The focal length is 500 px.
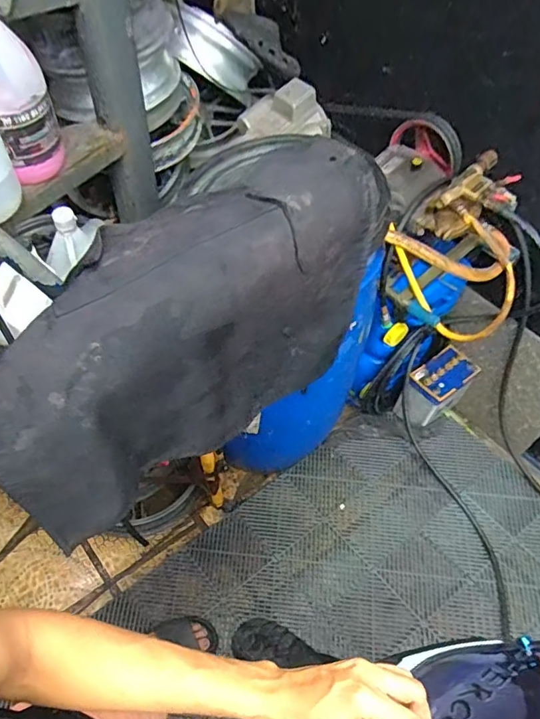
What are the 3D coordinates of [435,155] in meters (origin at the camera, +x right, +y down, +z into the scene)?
(0.362, -0.433, 1.305)

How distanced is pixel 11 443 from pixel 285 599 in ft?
3.45

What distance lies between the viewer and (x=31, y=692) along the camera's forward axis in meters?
0.33

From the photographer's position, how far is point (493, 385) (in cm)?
160.8

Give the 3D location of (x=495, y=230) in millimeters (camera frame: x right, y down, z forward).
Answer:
(468, -249, 1201)

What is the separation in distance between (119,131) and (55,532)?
37.12 inches

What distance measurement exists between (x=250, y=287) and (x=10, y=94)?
755mm

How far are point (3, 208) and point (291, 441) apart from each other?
86.6cm

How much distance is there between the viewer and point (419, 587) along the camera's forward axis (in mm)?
1334

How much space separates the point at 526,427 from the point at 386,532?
533 millimetres

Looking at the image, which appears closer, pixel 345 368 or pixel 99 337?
pixel 99 337

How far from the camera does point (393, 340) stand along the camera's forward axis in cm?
143.5

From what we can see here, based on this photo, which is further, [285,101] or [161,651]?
[285,101]

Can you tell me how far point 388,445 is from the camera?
5.321ft

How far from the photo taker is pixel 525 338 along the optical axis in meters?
1.48

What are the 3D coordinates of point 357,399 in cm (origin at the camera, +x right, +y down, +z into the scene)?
(26.7, 14.5, 161.4)

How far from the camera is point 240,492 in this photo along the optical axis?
1.49 meters

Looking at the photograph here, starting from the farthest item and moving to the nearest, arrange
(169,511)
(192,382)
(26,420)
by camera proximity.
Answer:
(169,511) → (192,382) → (26,420)

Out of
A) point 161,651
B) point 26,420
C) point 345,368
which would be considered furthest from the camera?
point 345,368

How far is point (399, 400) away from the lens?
63.34 inches

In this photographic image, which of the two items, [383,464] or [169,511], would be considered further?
[383,464]

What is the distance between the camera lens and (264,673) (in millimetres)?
392

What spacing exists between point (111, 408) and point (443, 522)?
49.31 inches
